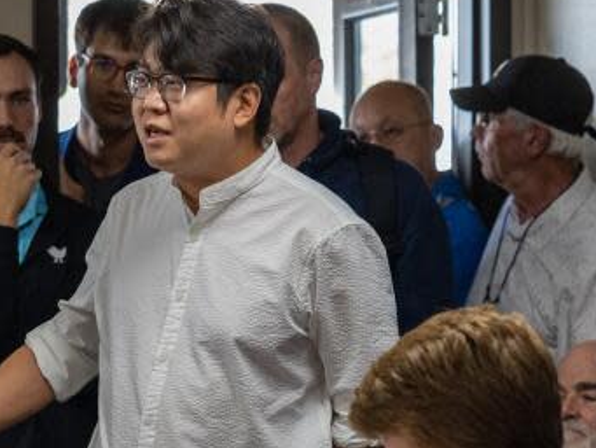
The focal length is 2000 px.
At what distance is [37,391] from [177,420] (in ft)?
1.12

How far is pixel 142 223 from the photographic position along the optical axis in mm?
3167

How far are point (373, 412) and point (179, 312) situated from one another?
0.74 m

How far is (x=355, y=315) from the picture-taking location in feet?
9.89

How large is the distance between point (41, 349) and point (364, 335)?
0.56 metres

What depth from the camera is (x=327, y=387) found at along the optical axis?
121 inches

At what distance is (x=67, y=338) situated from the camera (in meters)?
3.24

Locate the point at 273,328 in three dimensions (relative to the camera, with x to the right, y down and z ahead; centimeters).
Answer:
(-4, 16, 300)

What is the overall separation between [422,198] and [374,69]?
5.47 feet

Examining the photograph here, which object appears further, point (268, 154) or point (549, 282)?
point (549, 282)

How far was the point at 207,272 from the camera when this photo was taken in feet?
9.97

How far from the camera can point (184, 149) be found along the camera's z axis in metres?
3.02

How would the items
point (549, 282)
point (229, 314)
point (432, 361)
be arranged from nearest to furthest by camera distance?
point (432, 361) → point (229, 314) → point (549, 282)

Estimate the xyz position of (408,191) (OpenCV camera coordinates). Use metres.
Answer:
(0.23, -0.07, 4.14)

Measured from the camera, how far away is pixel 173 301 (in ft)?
9.98

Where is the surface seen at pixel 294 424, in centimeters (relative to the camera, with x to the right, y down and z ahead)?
(-1, 30, 302)

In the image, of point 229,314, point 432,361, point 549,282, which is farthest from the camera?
point 549,282

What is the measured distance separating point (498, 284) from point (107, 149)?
0.94 m

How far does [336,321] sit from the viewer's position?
119 inches

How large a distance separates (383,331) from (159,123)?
46 centimetres

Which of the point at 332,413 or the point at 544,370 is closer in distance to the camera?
the point at 544,370

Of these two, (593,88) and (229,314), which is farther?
(593,88)

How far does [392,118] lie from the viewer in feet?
16.3
